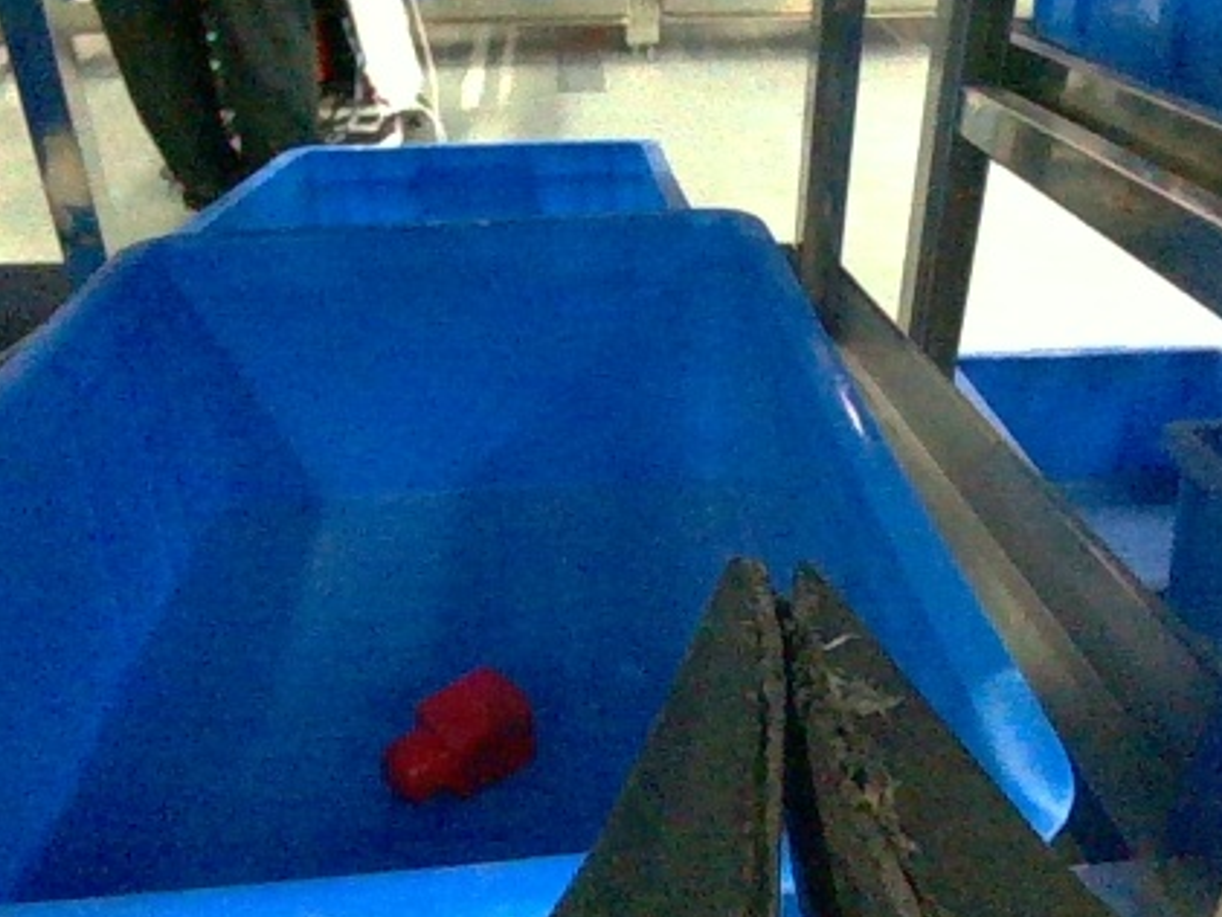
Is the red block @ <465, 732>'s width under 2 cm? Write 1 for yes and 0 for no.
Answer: 0
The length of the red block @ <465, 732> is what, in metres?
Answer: approx. 0.063 m
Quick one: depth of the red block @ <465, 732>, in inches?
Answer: approx. 18.5 in
